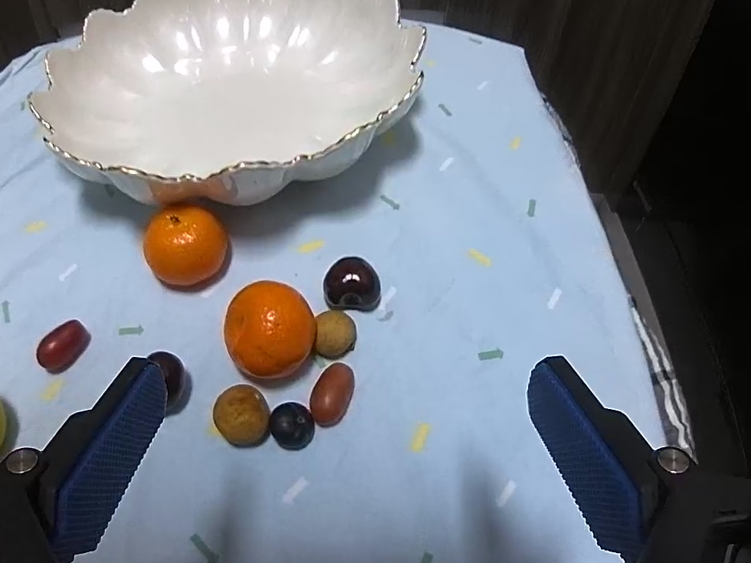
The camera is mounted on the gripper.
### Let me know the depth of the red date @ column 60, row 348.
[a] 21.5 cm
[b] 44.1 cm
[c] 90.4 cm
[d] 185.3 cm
a

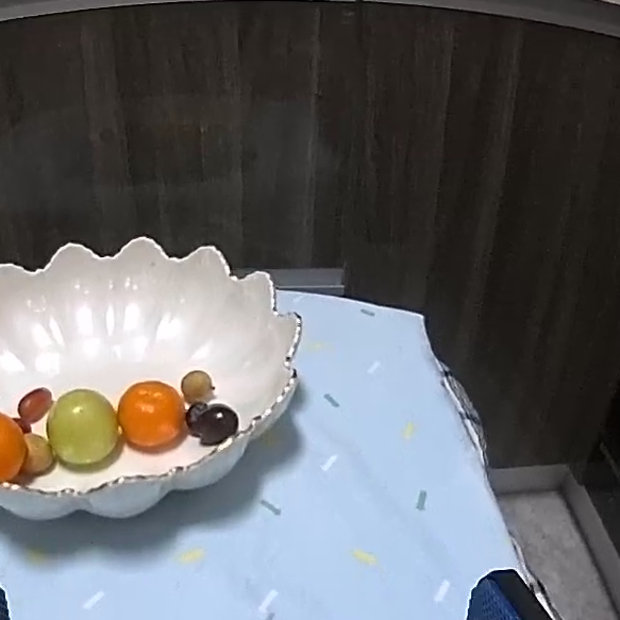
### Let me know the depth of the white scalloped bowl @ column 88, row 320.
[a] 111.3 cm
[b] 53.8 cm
b

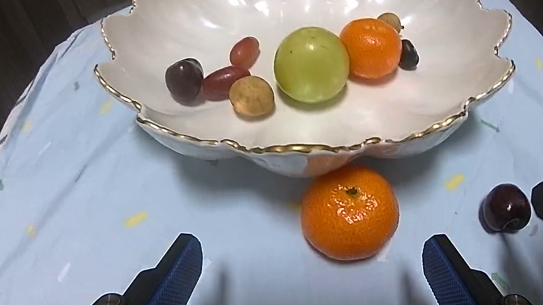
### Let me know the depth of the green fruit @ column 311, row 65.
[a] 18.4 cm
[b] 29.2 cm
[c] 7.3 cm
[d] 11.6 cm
a

